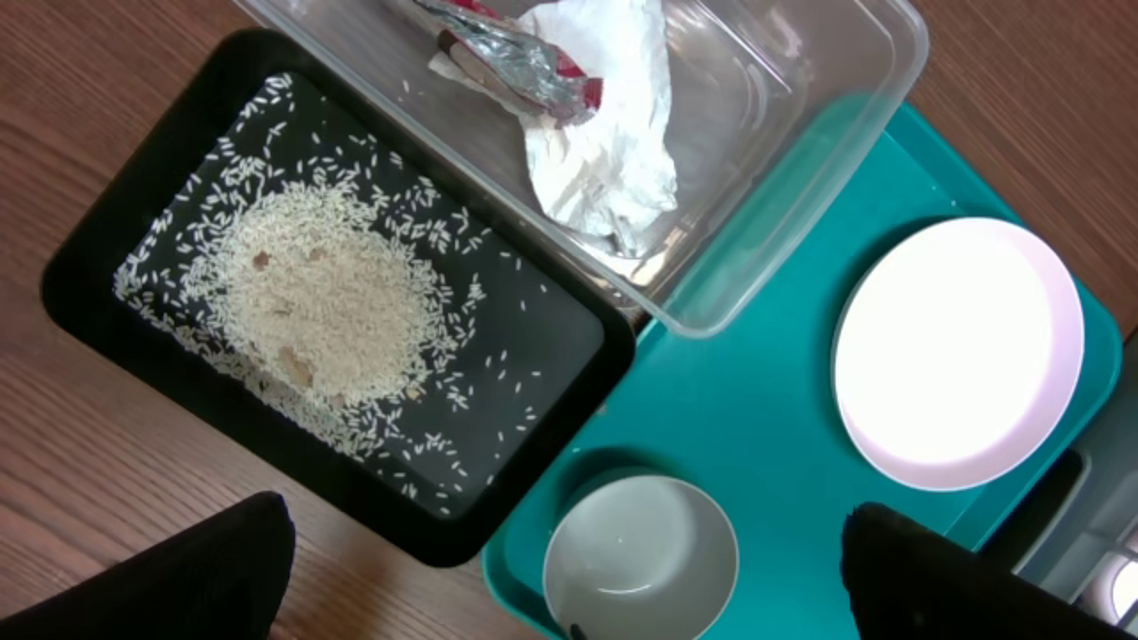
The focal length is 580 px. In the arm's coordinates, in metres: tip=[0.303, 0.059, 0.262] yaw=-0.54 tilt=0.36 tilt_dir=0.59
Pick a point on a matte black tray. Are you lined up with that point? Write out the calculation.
Matte black tray: pixel (536, 331)
Going straight down, the gripper lands at: (500, 320)
Offset right in the picture: about 0.022 m
Offset up in the picture: about -0.008 m
Picture right, in the arm's axes = (cos(yaw), sin(yaw)) = (cos(-0.54), sin(-0.54)) = (0.858, -0.514)
Picture up, in the arm's axes = (-sin(yaw), cos(yaw)) = (0.514, 0.858)
Move = offset right * picture right + offset up * picture up = 0.022 * (0.858, -0.514) + (-0.008) * (0.514, 0.858) = (0.015, -0.018) m
Target = tip + move = (0.303, 0.059) + (0.015, -0.018) = (0.318, 0.041) m
Length of the move = sqrt(0.015^2 + (-0.018)^2) = 0.023 m
Lined up (within 0.02 m)? 0.023 >= 0.02, so no
